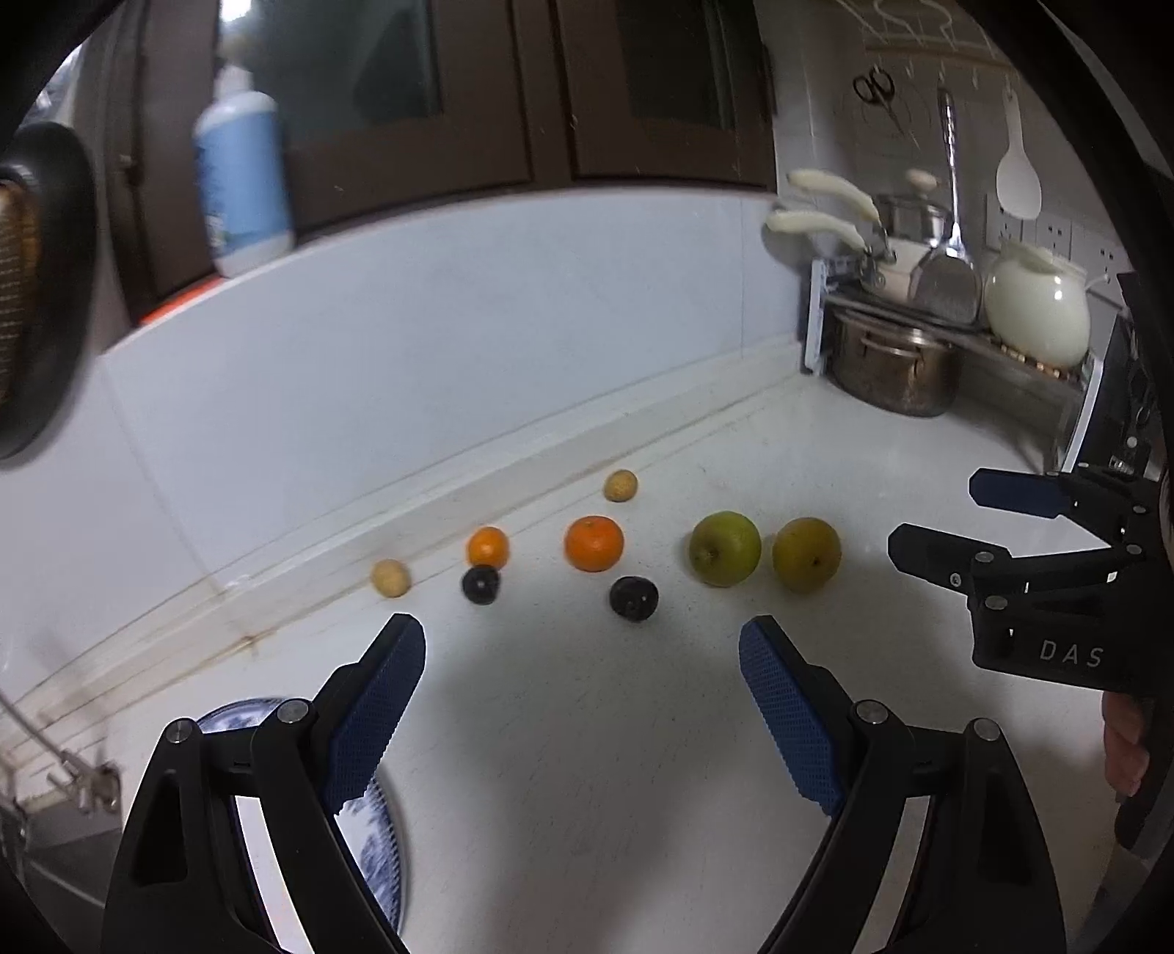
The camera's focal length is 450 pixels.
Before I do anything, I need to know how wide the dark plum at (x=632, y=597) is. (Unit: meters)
0.030 meters
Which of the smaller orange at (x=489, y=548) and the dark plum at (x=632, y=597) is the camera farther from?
The smaller orange
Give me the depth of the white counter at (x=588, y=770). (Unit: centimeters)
20.1 centimeters
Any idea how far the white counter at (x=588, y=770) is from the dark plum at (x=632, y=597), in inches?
4.2 inches
